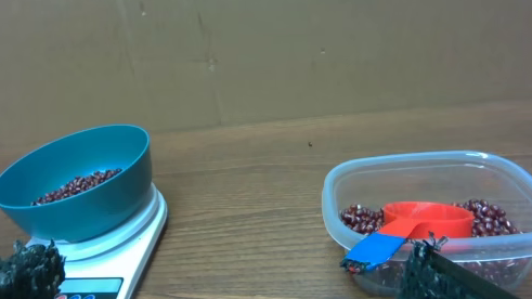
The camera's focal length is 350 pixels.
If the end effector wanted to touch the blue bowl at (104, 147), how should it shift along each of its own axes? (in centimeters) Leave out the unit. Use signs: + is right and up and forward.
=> (-17.3, -13.3, 33.5)
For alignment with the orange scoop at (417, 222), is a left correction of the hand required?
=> No
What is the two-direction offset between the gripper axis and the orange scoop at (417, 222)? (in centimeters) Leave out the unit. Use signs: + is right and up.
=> (13.1, -9.2)
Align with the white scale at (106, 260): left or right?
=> left
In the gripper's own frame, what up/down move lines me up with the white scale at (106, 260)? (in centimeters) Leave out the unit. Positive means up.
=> -18.5
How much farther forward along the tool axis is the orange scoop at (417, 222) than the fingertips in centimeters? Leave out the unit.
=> 13.3
